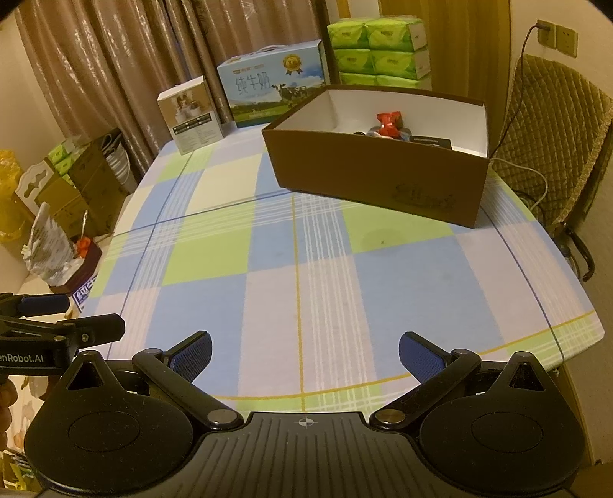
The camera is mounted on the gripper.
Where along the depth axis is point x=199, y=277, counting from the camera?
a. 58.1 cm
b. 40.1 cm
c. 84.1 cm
b
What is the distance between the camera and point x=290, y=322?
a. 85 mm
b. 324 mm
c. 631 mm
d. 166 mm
b
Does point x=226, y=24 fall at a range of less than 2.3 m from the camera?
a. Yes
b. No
a
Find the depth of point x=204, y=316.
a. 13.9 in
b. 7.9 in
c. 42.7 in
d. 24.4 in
a
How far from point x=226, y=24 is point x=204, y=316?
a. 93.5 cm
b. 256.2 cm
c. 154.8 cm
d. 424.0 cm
c
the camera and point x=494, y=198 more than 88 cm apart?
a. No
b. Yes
a
